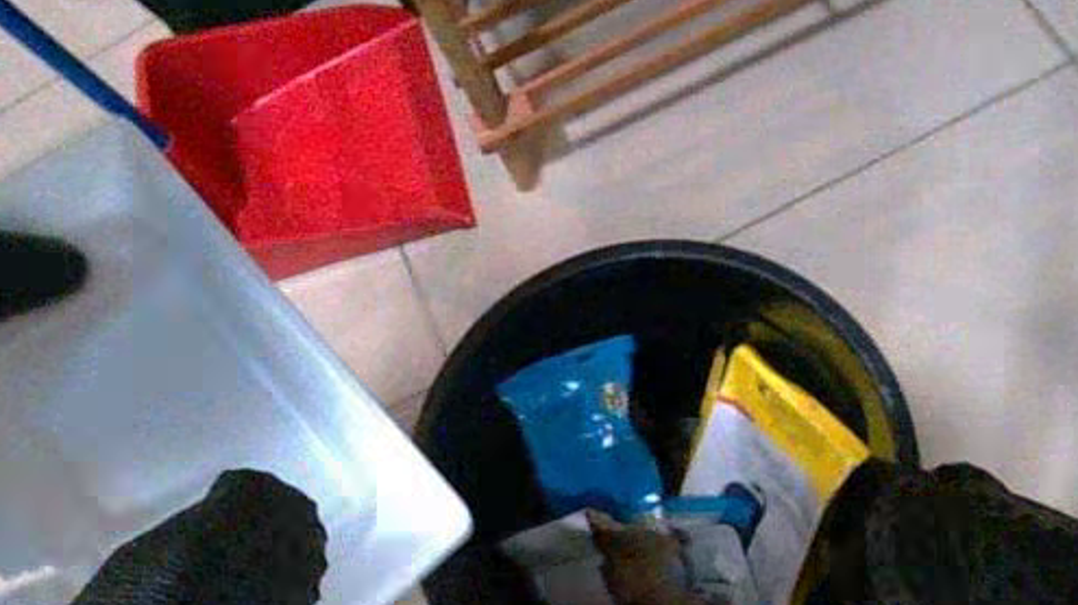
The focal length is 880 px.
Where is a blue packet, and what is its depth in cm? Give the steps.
Position in the image: (567, 399)
Endpoints: (562, 356), (616, 519)
Apparent size = sqrt((616 - 562)**2 + (519 - 356)**2) = 172 px
True size ~ 10.7 cm
Depth = focal length * true size / apparent size = 880 * 10.7 / 172 = 54.7 cm
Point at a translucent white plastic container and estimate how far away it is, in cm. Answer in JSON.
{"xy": [51, 431], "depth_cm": 25.6}
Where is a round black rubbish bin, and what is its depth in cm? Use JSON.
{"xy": [689, 297], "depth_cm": 50.9}
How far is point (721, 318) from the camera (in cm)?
52.0
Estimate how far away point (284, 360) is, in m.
0.272
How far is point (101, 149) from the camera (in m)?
0.243
